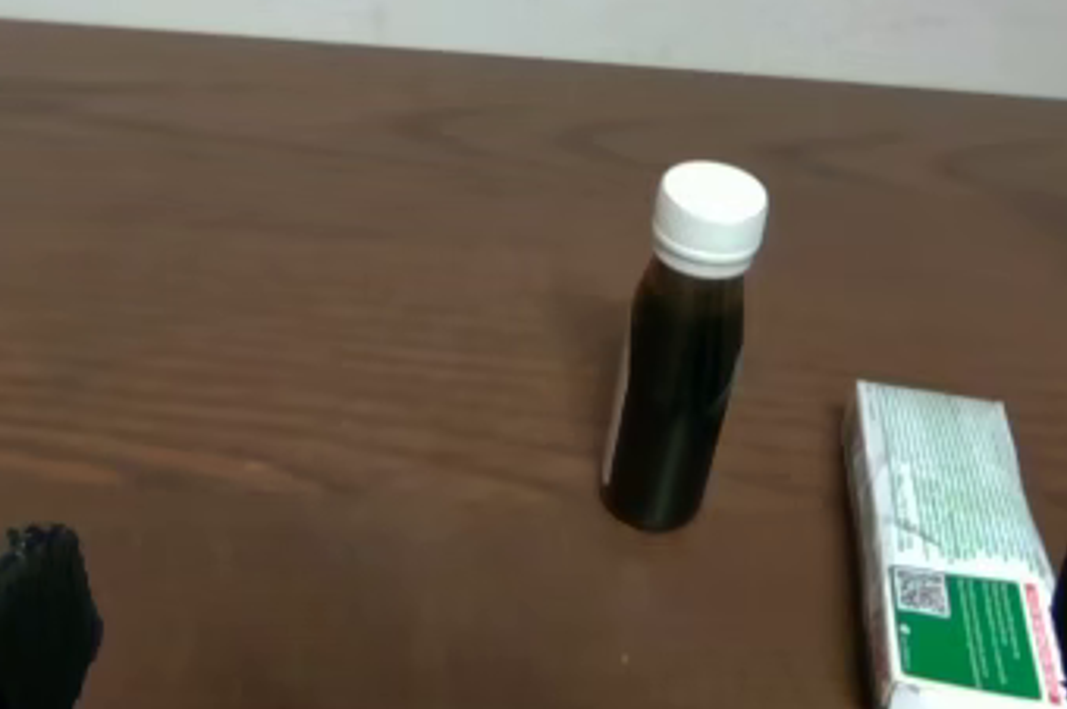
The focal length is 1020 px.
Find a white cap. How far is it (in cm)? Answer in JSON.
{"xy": [713, 196], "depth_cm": 27.1}
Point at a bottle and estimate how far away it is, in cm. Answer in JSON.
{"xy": [685, 330], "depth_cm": 28.1}
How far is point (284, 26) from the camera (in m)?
0.599
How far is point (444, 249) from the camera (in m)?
0.437
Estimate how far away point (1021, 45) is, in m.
0.619
